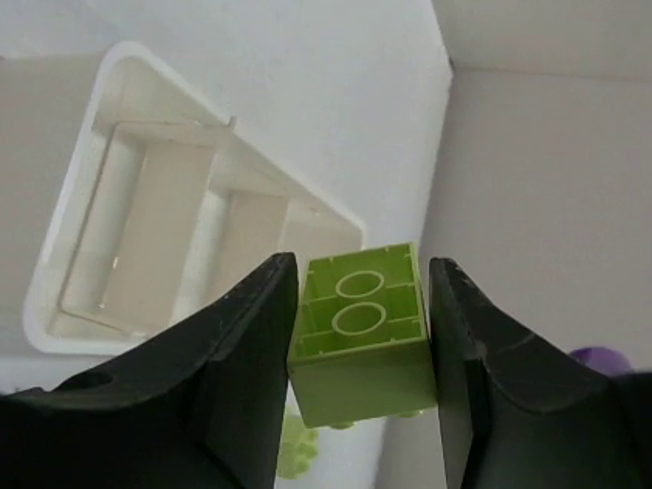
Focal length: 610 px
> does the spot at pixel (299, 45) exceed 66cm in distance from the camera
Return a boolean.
False
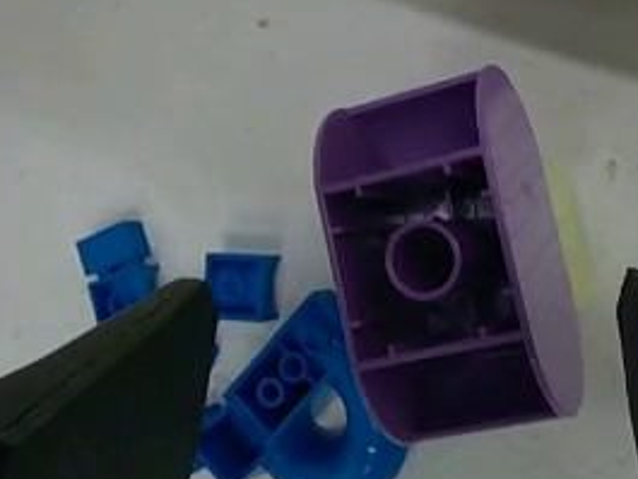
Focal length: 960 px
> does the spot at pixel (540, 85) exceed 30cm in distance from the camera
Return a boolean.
False
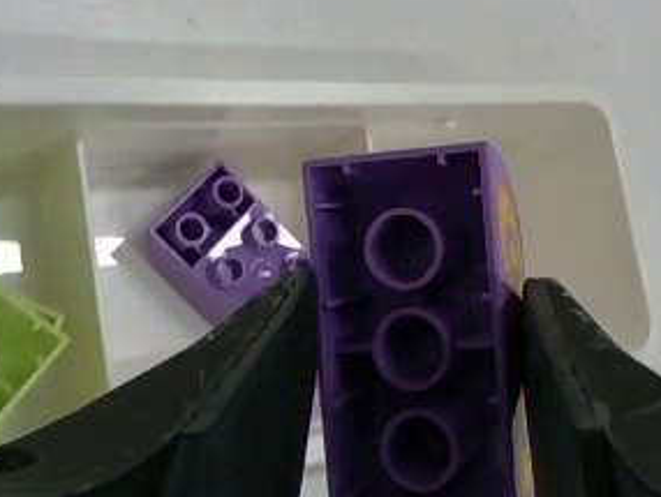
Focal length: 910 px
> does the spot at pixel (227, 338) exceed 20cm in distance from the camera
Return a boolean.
False
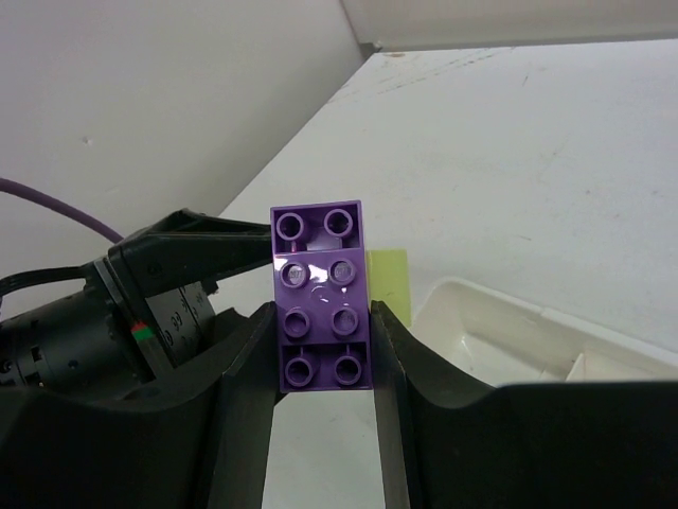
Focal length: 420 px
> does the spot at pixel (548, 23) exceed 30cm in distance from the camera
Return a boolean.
True
